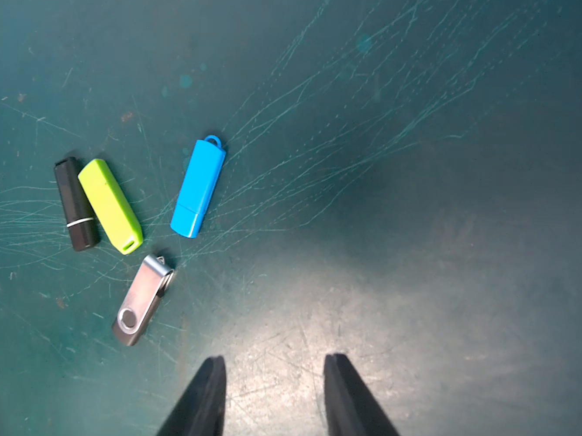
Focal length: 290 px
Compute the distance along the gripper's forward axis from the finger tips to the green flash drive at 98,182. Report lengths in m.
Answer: That'd be 0.112 meters.
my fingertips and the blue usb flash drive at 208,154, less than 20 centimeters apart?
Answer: yes
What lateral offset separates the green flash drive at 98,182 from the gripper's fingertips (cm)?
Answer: 10.9 centimeters to the left, approximately.
